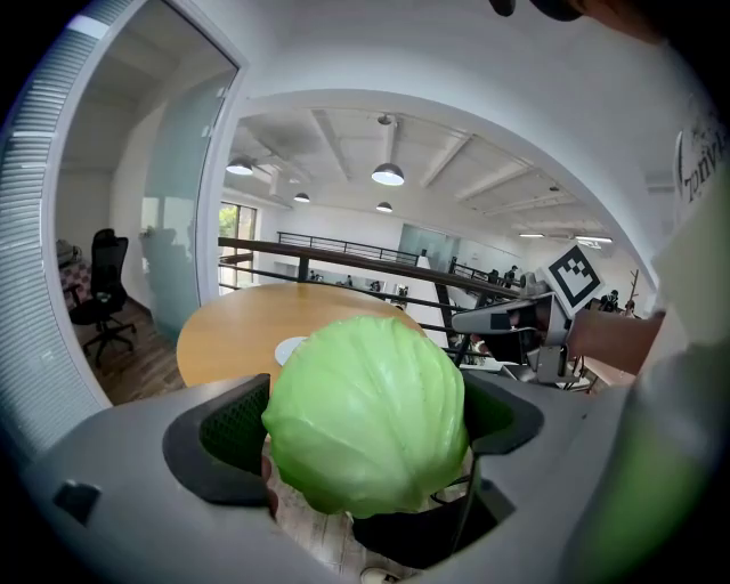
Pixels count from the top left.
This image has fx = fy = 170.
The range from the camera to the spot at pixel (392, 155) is 396 cm.
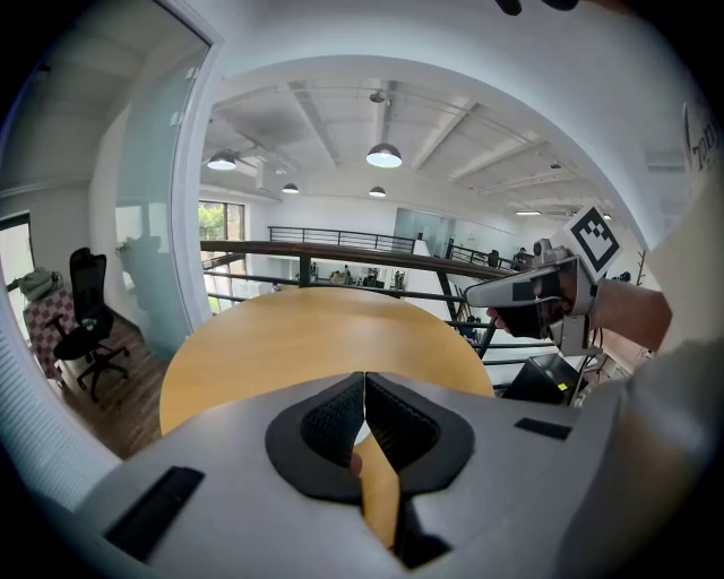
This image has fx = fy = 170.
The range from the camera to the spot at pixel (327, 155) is 421 cm.
